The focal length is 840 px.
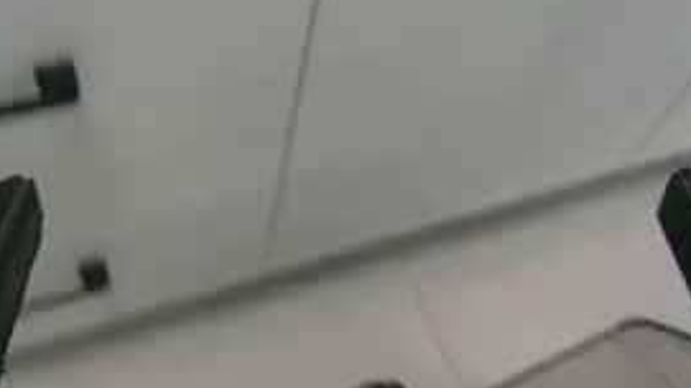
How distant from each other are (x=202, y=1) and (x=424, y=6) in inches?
5.73

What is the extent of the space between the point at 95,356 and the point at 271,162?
0.304m

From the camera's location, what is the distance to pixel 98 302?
2.113ft

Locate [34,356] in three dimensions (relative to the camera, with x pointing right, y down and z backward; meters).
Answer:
(-0.286, 0.150, -0.746)

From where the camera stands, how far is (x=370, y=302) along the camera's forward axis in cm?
84.3

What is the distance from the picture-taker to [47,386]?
73.3 centimetres

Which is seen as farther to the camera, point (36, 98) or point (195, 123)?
point (195, 123)

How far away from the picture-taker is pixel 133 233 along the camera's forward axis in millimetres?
582

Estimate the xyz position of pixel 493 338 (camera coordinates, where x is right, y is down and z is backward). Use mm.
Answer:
(150, 149, -853)

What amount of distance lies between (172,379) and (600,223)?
503mm

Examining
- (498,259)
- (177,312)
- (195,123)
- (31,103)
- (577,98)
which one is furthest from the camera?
(498,259)

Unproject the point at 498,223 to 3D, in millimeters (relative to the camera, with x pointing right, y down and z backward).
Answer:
(166, 35, -924)

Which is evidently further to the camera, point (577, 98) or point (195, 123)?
point (577, 98)

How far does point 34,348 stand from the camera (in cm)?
74.8

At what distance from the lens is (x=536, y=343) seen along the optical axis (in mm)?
862

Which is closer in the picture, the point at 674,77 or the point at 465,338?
the point at 674,77

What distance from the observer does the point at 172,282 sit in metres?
0.665

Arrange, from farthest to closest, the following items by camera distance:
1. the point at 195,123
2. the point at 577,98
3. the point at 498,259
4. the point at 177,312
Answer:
1. the point at 498,259
2. the point at 177,312
3. the point at 577,98
4. the point at 195,123

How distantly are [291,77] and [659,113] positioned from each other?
0.427 m

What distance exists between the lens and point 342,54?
1.689ft

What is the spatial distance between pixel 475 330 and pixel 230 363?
252 mm

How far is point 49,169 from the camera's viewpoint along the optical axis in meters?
0.487

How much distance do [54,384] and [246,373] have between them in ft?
0.575
